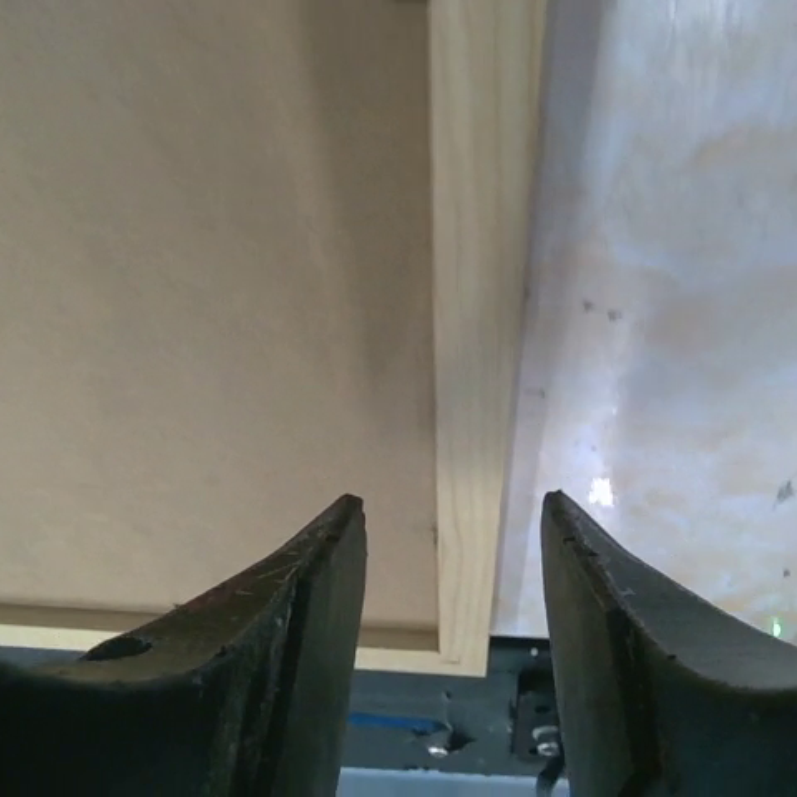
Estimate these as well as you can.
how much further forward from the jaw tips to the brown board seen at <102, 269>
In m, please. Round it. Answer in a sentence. The along-axis distance from the fingertips to the brown board seen at <102, 269> works out to 0.03 m.
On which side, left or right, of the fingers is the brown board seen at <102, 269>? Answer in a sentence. With respect to the fingers, the brown board seen at <102, 269> is located on the left.
